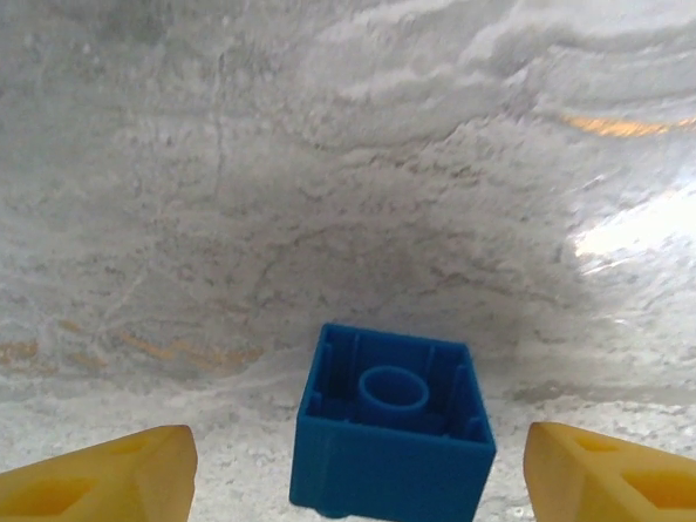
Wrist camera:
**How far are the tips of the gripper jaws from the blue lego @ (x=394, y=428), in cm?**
1.9

